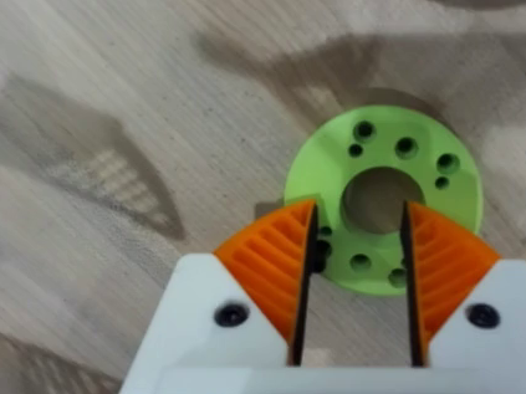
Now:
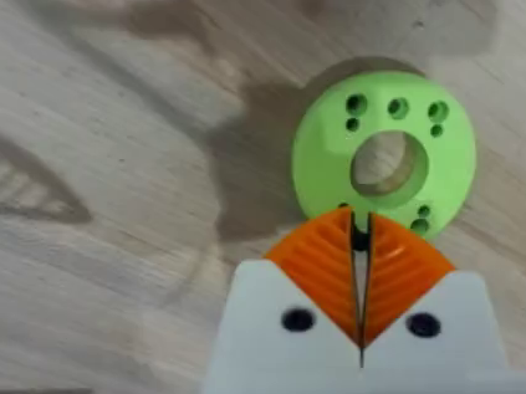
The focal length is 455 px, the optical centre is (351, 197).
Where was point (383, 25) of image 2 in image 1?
[497, 143]
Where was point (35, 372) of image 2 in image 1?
[92, 351]
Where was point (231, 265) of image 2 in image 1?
hidden
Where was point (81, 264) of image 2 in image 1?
[161, 272]
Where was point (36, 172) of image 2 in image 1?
[154, 185]
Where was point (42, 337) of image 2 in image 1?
[108, 323]
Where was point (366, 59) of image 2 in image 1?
hidden
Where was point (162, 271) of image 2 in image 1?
hidden
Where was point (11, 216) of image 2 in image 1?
[122, 215]
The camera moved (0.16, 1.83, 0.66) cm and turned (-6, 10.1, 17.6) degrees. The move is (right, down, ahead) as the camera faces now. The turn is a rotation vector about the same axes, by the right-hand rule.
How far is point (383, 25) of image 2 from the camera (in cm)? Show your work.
In image 1: (497, 143)
Lens distortion: small
Without the rotation = (497, 143) rotated by (6, -10.1, -17.6) degrees = (386, 68)
Shift in y = 68 − 25 = 43 px
Pixels from centre = 68 − 197 = -129 px
Depth = (focal length × move down − pixels from centre × move ahead) ÷ shift = (455 × 1.83 − (-129) × 0.66) ÷ 43 = (832.65 − (-85.14)) ÷ 43 = 917.79 ÷ 43 = 21.3 cm
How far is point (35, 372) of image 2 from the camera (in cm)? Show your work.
In image 1: (92, 351)
Lens distortion: small
Without the rotation = (92, 351) rotated by (6, -10.1, -17.6) degrees = (47, 402)
Shift in y = 402 − 372 = 30 px
Pixels from centre = 402 − 197 = 205 px
Depth = (focal length × move down − pixels from centre × move ahead) ÷ shift = (455 × 1.83 − 205 × 0.66) ÷ 30 = (832.65 − 135.3) ÷ 30 = 697.35 ÷ 30 = 23.2 cm
